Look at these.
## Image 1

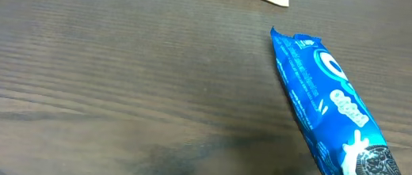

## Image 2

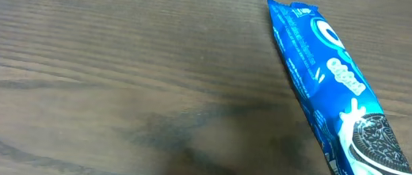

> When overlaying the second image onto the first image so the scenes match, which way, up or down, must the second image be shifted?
down
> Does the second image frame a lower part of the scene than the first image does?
yes
